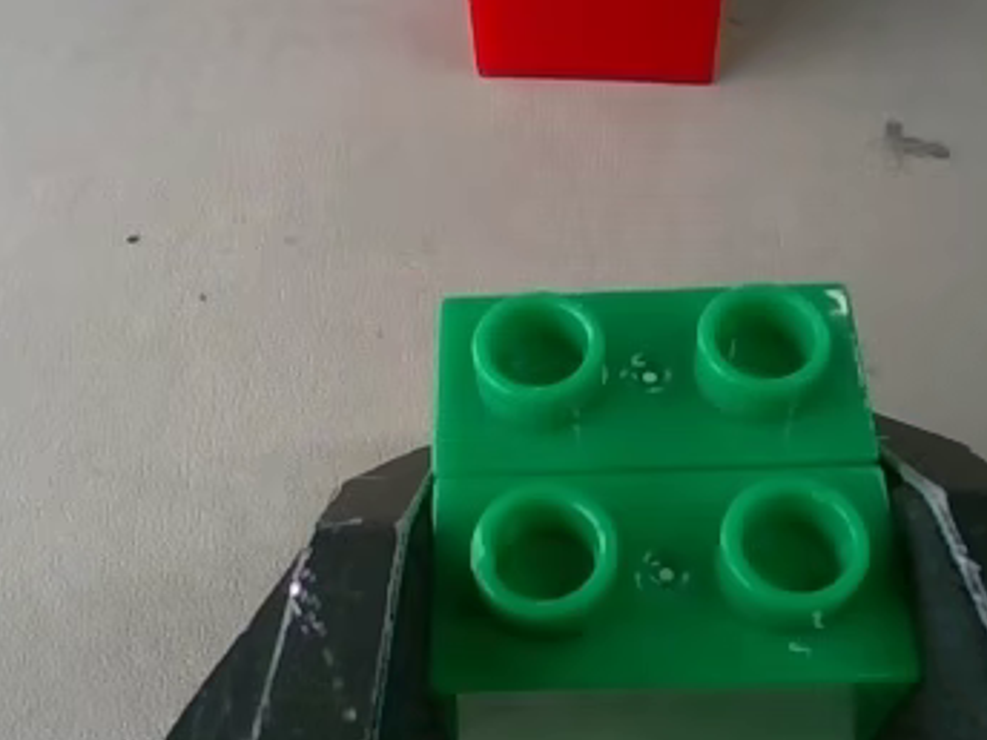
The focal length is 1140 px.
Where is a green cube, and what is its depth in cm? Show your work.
Position in the image: (658, 540)
Opposite edges: (434, 557), (899, 544)
Size in pixels = √((899 - 434)² + (557 - 544)²) = 465 px
Actual size ≈ 3.3 cm
Distance = focal length · actual size / size in pixels = 1140 · 3.3 / 465 = 8.1 cm
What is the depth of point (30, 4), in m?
0.170
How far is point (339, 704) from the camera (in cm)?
6.5
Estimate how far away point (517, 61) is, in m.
0.155
